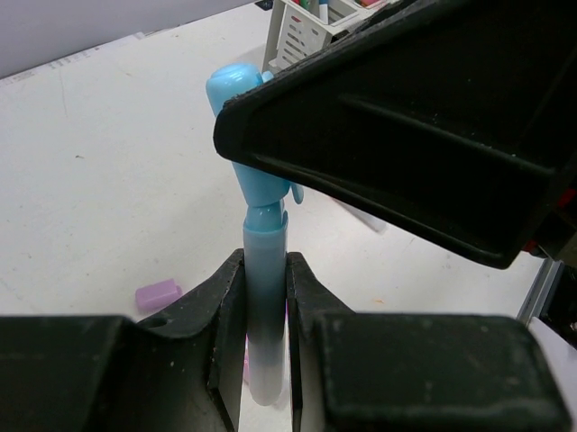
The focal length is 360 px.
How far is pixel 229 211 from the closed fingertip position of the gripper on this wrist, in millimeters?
301

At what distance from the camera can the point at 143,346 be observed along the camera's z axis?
0.133 feet

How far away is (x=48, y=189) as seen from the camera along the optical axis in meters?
0.412

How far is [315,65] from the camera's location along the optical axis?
8.2 cm

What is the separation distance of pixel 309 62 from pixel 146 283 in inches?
13.54

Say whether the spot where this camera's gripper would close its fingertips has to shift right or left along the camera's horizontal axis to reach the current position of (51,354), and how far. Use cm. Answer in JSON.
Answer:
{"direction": "left", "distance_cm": 1.6}

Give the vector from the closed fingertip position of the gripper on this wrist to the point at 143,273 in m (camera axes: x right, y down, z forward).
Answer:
(-0.143, 0.041, 0.231)

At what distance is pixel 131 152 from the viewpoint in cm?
46.3

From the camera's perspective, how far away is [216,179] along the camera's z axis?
1.527ft

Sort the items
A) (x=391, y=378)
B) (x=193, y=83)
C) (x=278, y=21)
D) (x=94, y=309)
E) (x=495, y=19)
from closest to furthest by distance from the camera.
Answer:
(x=391, y=378), (x=495, y=19), (x=94, y=309), (x=278, y=21), (x=193, y=83)

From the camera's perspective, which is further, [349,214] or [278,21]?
[278,21]

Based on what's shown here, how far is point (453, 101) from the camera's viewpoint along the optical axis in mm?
80

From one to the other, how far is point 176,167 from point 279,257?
38.0cm

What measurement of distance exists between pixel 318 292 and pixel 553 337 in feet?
1.577

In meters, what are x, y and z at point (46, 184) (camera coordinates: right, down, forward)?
(-0.278, -0.042, 0.415)

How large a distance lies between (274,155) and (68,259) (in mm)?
363

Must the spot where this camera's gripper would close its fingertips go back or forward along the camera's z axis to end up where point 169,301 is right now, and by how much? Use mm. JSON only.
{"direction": "forward", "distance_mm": 211}

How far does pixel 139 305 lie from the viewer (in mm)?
348

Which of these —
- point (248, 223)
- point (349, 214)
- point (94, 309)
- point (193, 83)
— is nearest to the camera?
point (248, 223)

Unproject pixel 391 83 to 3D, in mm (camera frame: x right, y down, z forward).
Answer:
(25, -32, 81)

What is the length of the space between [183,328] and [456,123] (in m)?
0.076

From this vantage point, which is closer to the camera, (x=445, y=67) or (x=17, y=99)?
(x=445, y=67)

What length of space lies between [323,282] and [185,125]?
0.294 meters

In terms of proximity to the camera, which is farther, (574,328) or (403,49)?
(574,328)

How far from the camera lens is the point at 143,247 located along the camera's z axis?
1.300 feet

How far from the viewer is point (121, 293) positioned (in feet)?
1.195

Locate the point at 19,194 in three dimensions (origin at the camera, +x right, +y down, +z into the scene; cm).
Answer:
(-30.1, -2.8, 40.1)
